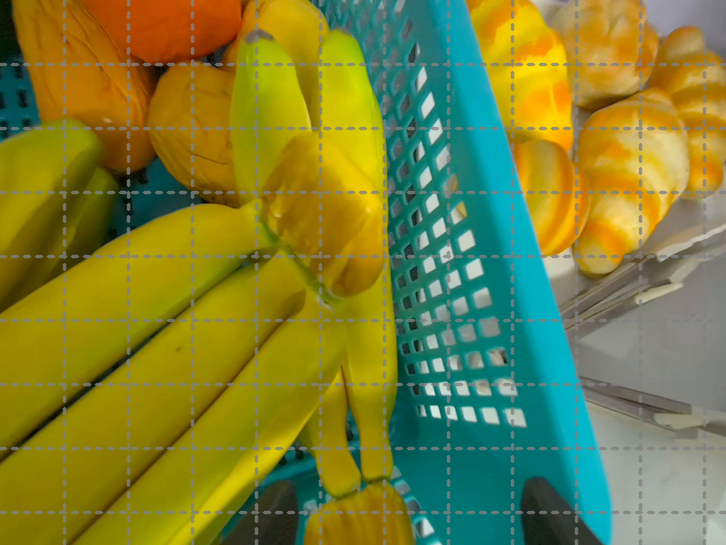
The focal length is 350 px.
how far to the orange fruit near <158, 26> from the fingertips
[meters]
~0.201 m

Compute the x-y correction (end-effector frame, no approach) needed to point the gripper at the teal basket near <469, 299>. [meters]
right: 0.028 m; up: 0.029 m

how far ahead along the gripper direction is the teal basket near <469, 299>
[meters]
~0.059 m

